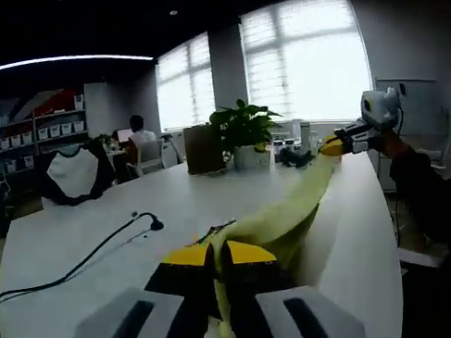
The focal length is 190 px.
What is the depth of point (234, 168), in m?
1.080
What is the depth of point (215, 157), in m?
1.083
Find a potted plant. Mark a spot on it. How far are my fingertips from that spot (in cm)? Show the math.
Where the fingertips would meet: pixel (216, 230), depth: about 12.4 cm
Potted plant: pixel (244, 126), depth: about 99.1 cm
Forward = object depth - fingertip depth = 99.1 - 12.4 = 86.7 cm
Right of the fingertips: about 12.3 cm
Down from the fingertips: about -20.1 cm
Straight-line distance = sqrt(forward^2 + right^2 + down^2) = sqrt(86.7^2 + 12.3^2 + (-20.1)^2) = 89.8 cm
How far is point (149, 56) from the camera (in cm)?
361.6
